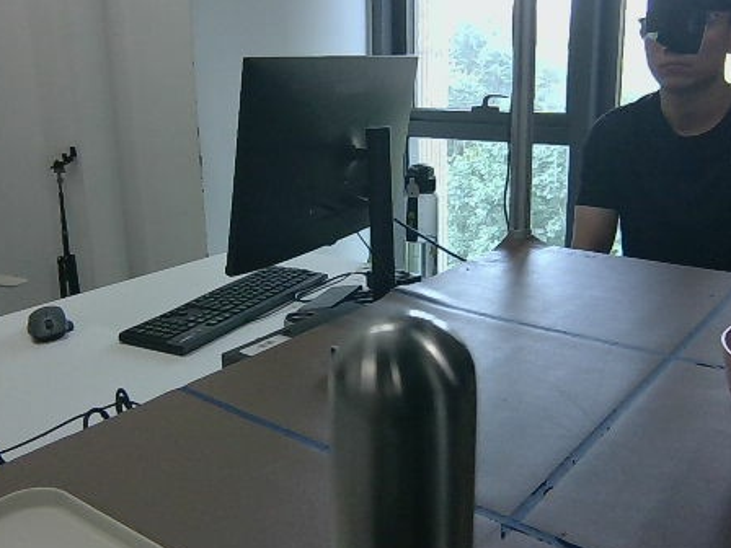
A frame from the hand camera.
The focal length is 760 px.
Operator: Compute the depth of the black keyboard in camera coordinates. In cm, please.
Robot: Approx. 131.3 centimeters
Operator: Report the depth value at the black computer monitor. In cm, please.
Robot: Approx. 120.7 centimeters
